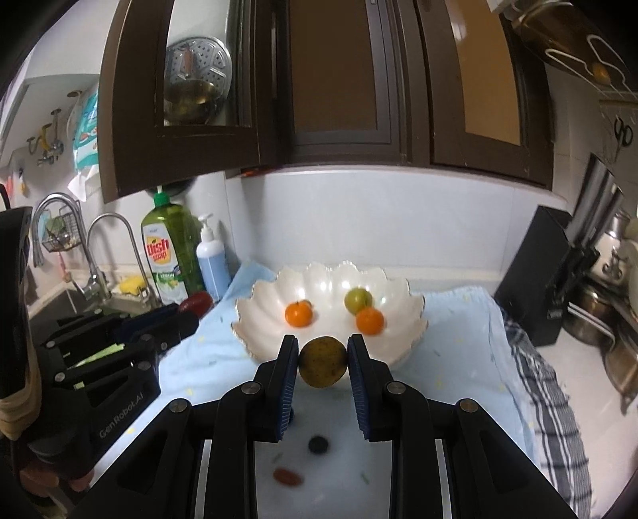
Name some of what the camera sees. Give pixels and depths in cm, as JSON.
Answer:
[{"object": "red date", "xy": [286, 476], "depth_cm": 18.1}, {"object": "white scalloped bowl", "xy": [259, 319], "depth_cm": 39.2}, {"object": "brownish-yellow round fruit", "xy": [323, 361], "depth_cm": 11.1}, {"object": "dark small fruit", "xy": [318, 444], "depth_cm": 21.7}]

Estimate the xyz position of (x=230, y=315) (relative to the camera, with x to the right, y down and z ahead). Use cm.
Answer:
(-18.2, 8.1, 45.5)

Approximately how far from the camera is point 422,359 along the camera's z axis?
328mm

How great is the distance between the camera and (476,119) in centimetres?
37.7

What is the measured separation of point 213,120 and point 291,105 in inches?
8.41

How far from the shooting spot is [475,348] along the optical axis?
0.333 m

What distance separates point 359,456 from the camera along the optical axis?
0.207 m

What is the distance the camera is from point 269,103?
38.6 centimetres

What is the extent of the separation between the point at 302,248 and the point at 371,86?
426 mm

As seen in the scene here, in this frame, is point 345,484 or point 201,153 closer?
point 345,484

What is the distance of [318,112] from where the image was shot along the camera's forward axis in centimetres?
50.2

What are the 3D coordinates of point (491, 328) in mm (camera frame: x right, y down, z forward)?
(297, 95, 351)

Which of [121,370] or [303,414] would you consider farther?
[303,414]

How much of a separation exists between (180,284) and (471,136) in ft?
2.255

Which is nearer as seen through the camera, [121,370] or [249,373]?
[121,370]

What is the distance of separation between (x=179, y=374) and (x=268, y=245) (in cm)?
30.8

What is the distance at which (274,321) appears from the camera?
0.411m

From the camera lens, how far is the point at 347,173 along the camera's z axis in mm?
417
